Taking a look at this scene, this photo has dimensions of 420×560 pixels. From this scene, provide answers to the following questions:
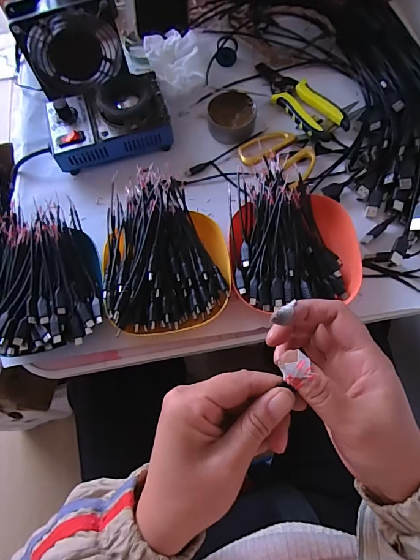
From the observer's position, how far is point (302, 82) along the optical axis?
514 millimetres

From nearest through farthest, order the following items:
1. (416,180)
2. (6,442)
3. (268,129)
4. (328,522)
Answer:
(328,522) < (416,180) < (268,129) < (6,442)

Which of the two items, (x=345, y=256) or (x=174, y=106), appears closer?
(x=345, y=256)

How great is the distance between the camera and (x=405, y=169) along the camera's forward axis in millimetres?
437

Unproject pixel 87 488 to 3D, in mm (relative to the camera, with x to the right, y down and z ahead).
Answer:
(-86, 147, 258)

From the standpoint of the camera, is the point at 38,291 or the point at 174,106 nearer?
the point at 38,291

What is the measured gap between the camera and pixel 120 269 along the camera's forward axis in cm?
39.9

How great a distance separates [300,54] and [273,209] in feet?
0.925

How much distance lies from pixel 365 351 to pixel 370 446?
0.187 ft

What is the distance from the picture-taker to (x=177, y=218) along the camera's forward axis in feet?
1.376

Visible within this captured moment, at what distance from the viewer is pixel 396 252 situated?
1.315 ft

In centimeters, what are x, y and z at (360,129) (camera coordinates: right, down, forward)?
(19.5, -19.3, 48.7)

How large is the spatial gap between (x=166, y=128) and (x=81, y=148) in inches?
4.28

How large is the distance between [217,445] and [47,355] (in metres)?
0.249

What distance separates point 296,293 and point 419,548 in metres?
0.220

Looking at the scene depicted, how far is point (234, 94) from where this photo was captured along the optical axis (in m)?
0.492

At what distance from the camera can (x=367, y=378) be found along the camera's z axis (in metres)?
0.234

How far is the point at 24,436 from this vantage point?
851mm

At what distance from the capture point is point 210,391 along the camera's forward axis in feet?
0.719

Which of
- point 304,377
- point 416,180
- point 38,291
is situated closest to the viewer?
point 304,377

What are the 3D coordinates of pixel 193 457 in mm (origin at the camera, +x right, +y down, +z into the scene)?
(-10, 102, 208)

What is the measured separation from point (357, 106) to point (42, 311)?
467 mm

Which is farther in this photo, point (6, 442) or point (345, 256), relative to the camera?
point (6, 442)
